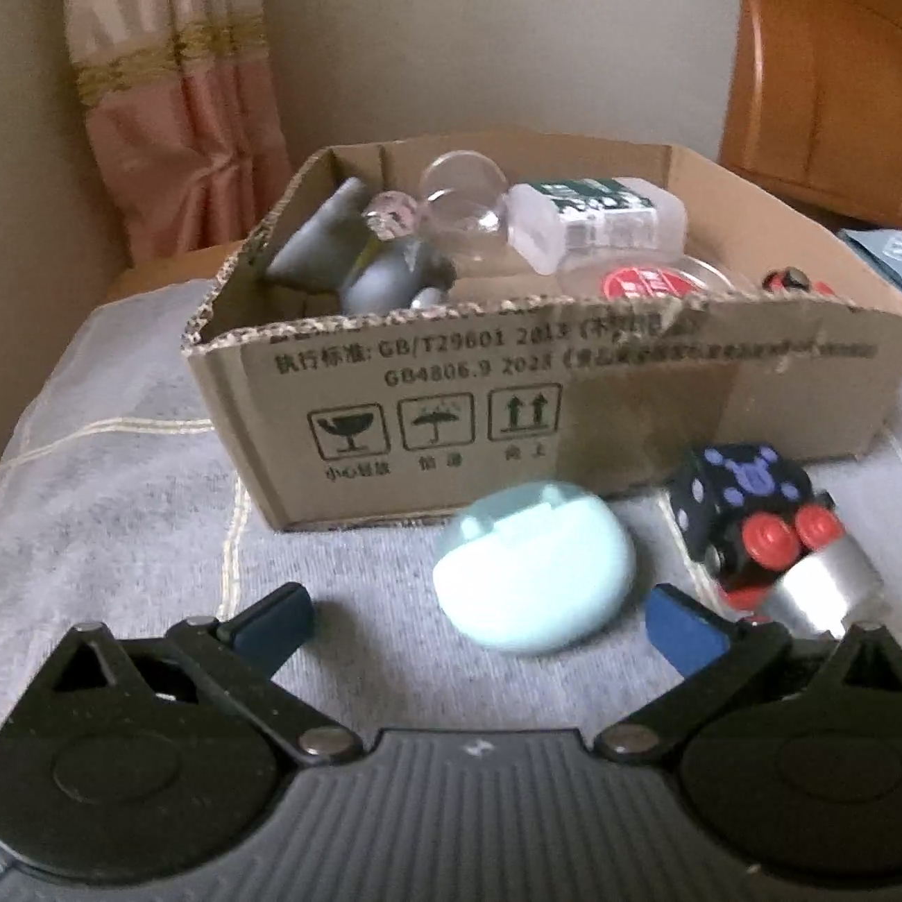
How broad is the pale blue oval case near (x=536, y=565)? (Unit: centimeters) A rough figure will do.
6

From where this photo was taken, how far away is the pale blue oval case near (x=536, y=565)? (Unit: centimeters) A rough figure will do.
14

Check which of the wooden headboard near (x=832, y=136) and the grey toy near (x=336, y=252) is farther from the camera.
wooden headboard

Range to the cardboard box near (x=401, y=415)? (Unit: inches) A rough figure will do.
5

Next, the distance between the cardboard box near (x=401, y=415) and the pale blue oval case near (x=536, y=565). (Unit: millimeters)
54

